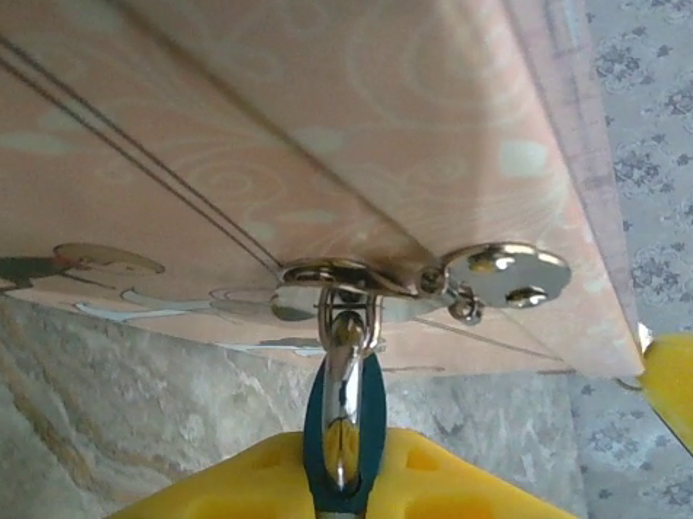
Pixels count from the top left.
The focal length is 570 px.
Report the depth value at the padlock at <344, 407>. Estimated at 7.5 centimetres.
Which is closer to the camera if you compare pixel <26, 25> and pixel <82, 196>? Pixel <26, 25>, by the look of it.
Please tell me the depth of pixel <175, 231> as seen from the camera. It's about 6.6 centimetres away.
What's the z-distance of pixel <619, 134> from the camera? About 62.1 centimetres.
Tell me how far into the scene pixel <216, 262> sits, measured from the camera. About 7.6 centimetres from the camera.
